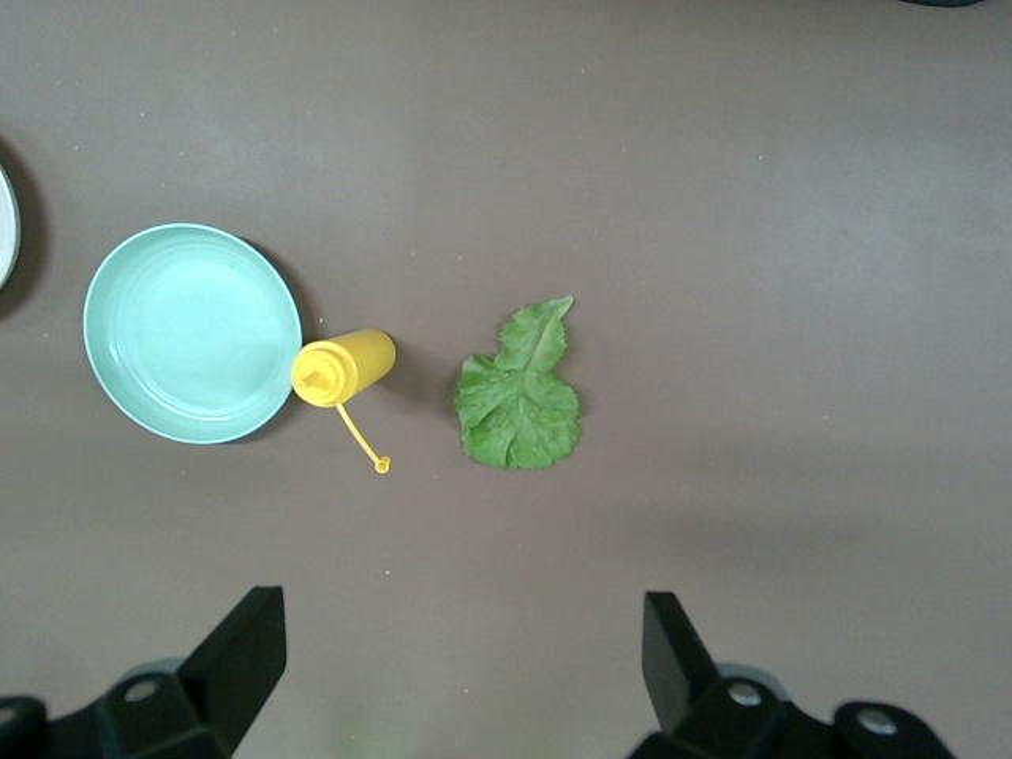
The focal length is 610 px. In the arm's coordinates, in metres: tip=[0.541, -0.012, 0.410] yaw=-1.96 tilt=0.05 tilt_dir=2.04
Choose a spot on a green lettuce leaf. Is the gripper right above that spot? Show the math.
Green lettuce leaf: at (517, 411)
Going straight down, the gripper lands at: (506, 381)
Gap right in the picture ≈ 0.010 m
Gap up in the picture ≈ -0.029 m
Picture right, in the arm's axes = (cos(yaw), sin(yaw)) = (cos(-1.96), sin(-1.96)) = (-0.379, -0.925)
Picture up, in the arm's axes = (-sin(yaw), cos(yaw)) = (0.925, -0.379)
Move = gap right × picture right + gap up × picture up = 0.010 × (-0.379, -0.925) + (-0.029) × (0.925, -0.379) = (-0.031, 0.002) m
Goal = tip + move = (0.541, -0.012) + (-0.031, 0.002) = (0.510, -0.010) m
Length of the move = √((-0.031)² + 0.002²) = 0.031 m
Lined up (within 0.02 m)? 0.031 ≥ 0.02, so no
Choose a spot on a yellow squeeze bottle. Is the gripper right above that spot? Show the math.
Yellow squeeze bottle: at (332, 370)
Going straight down, the gripper lands at: (506, 381)
Gap right in the picture ≈ -0.115 m
Gap up in the picture ≈ 0.030 m
Picture right, in the arm's axes = (cos(yaw), sin(yaw)) = (cos(-1.96), sin(-1.96)) = (-0.379, -0.925)
Picture up, in the arm's axes = (-sin(yaw), cos(yaw)) = (0.925, -0.379)
Move = gap right × picture right + gap up × picture up = -0.115 × (-0.379, -0.925) + 0.030 × (0.925, -0.379) = (0.071, 0.095) m
Goal = tip + move = (0.541, -0.012) + (0.071, 0.095) = (0.612, 0.083) m
Length of the move = √(0.071² + 0.095²) = 0.119 m
Lined up (within 0.02 m)? 0.119 ≥ 0.02, so no
